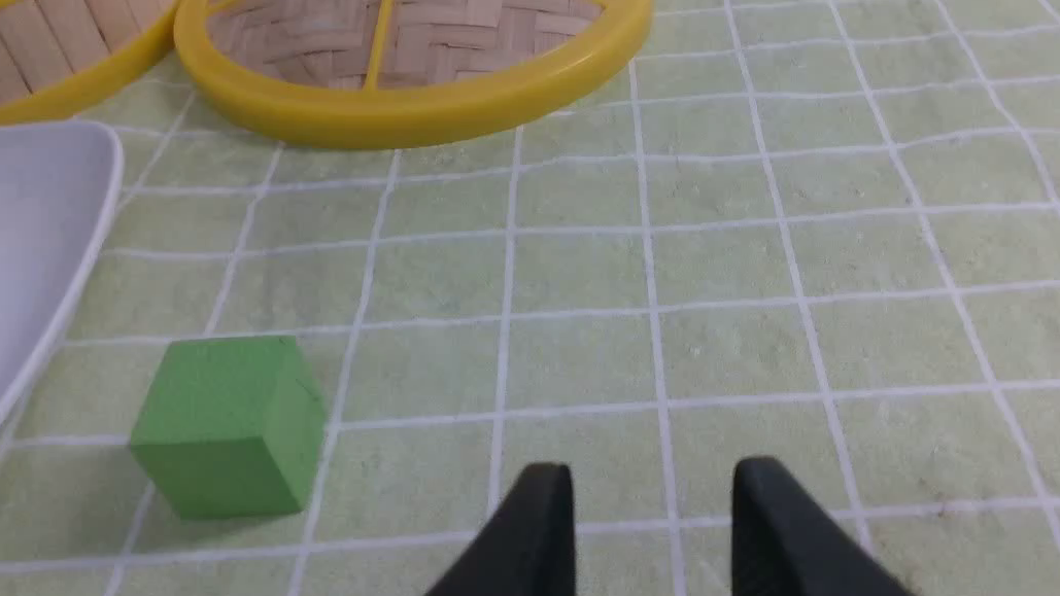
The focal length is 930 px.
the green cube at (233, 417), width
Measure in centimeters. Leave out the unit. 5.0
